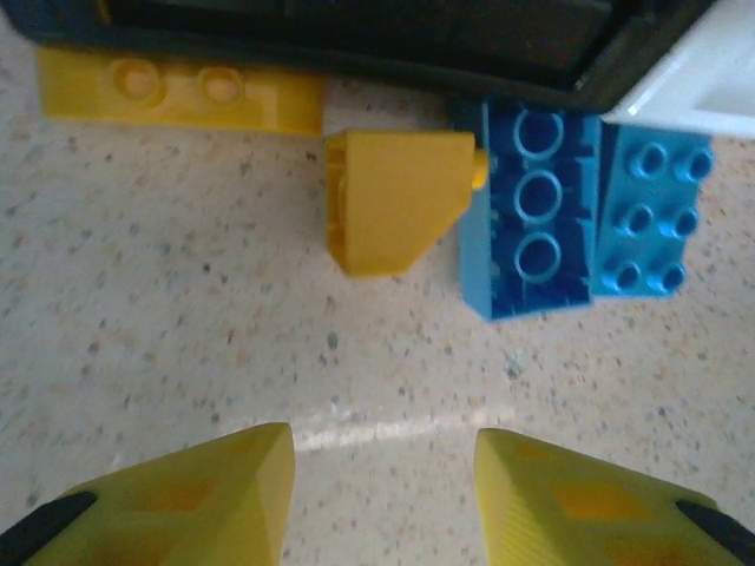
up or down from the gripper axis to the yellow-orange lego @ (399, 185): Up.
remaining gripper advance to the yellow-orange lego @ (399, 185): 2.9 cm.
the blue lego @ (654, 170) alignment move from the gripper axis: Right: 7.2 cm, up: 4.4 cm.
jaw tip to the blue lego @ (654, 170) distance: 10.1 cm.
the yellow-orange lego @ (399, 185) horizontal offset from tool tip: Right: 0.3 cm.
